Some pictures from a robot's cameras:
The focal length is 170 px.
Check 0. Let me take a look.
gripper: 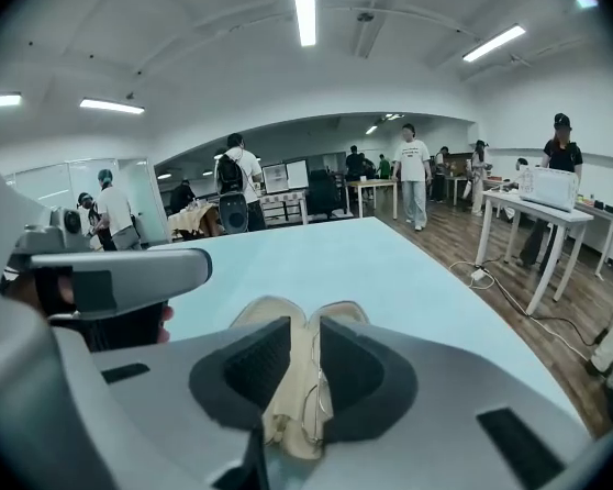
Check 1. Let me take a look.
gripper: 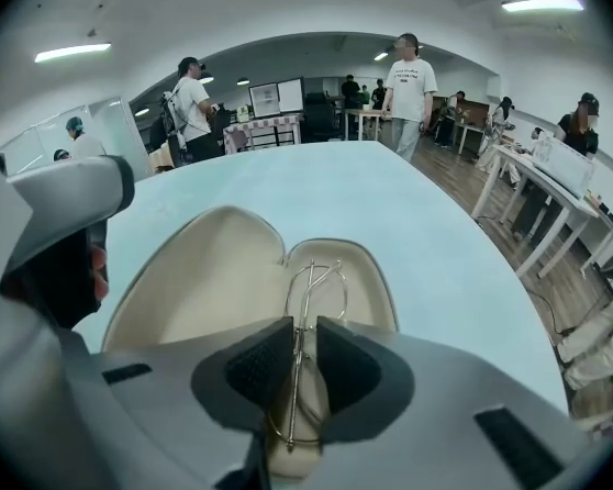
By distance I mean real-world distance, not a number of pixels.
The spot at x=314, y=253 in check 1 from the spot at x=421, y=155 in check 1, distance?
That's roughly 364 cm.
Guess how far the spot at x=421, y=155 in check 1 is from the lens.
Around 253 cm.
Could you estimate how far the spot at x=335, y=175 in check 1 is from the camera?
Estimated at 31 cm.
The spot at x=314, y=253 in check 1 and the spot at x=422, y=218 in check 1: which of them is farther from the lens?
The spot at x=422, y=218 in check 1 is farther.
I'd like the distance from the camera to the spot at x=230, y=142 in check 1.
That's 194 cm.
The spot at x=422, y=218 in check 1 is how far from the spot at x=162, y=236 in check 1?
I'd say 40 cm.
